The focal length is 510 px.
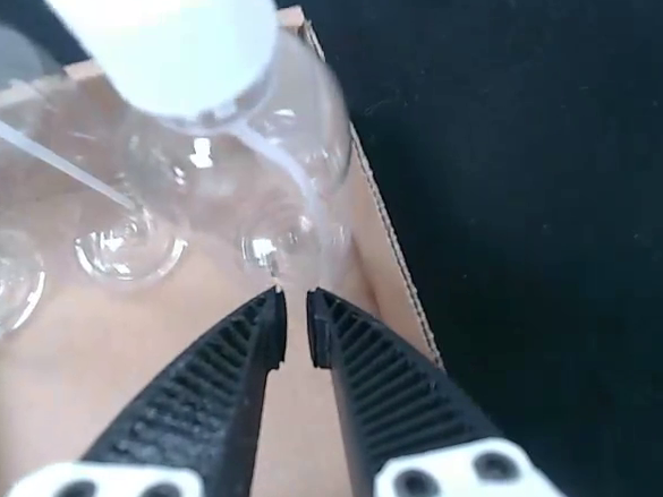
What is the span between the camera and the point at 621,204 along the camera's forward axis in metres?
0.170

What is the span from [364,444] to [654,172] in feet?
0.476

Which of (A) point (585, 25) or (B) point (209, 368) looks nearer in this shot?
(B) point (209, 368)

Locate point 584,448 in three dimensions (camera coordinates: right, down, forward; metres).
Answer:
(0.075, 0.060, 0.154)

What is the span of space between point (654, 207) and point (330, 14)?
0.133m

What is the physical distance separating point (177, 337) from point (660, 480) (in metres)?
0.153

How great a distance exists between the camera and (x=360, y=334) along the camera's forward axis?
0.377 feet

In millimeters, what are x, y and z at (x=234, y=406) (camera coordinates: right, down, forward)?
(-18, 29, 94)

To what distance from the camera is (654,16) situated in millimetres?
185

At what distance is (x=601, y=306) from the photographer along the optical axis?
0.163m

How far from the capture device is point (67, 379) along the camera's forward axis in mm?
169

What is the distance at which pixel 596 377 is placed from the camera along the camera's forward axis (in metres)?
0.158

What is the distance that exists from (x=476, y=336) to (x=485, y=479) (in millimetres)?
88

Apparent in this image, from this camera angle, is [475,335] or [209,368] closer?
[209,368]

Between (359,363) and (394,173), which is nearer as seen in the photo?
(359,363)

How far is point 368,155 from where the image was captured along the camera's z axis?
18.0 centimetres

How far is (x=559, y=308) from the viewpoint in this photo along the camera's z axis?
0.164 metres

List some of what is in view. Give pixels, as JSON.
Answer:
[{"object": "capped bottle", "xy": [254, 142]}]
